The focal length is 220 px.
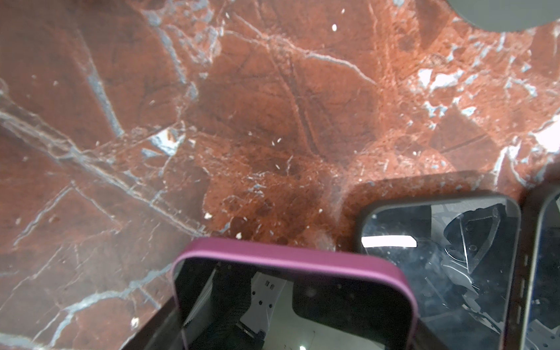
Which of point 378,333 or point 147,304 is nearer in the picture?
point 378,333

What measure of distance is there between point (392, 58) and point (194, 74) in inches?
3.12

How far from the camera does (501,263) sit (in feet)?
0.33

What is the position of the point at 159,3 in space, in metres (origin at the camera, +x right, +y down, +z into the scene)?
(-0.043, -0.058, 0.079)

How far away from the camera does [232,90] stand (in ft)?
0.28

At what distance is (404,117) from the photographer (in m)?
0.09

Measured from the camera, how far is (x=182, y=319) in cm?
7.9

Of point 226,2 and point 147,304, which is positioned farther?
point 147,304

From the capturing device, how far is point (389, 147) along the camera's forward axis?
9.5 cm

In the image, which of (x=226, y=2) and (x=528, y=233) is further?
(x=528, y=233)

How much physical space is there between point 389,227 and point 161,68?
0.11 metres

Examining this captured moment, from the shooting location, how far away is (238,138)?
91 mm

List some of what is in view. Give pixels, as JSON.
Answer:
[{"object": "phone", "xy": [289, 260]}]

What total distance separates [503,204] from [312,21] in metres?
0.11

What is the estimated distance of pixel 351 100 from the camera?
0.296ft

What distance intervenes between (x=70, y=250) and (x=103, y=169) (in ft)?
0.12

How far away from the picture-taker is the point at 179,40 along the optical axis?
0.270ft

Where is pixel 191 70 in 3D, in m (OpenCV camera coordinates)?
(-0.033, -0.038, 0.085)
